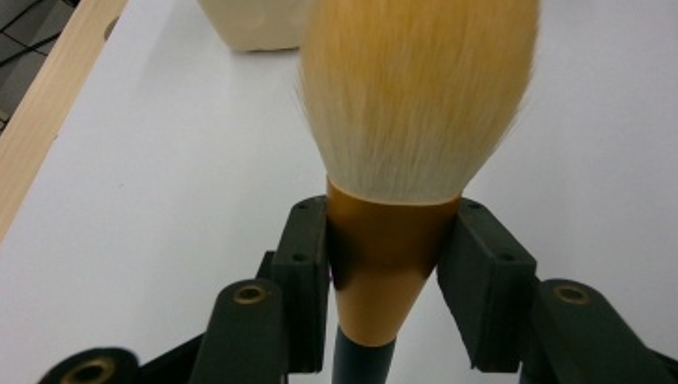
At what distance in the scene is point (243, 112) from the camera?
0.312 metres

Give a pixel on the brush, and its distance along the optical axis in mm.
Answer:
(418, 81), 59 mm

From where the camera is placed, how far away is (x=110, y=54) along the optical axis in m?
0.385

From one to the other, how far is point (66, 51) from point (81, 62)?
0.114 ft

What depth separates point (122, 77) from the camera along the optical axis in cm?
36.6

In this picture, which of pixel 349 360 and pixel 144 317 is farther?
pixel 144 317

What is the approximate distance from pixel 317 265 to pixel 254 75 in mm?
283

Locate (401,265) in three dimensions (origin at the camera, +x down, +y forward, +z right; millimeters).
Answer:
(16, 86, 13)

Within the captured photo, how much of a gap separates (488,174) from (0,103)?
1.882 metres

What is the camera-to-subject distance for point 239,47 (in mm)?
328

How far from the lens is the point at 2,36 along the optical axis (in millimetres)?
1744

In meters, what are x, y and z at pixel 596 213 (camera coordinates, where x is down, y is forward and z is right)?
(0.012, 0.218, 0.143)

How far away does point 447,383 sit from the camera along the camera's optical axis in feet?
0.646

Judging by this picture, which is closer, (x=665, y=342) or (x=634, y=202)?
(x=665, y=342)

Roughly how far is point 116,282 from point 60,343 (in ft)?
0.157

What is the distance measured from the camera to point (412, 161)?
0.068 m

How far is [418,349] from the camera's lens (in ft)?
0.680

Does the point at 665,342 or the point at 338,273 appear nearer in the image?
the point at 338,273
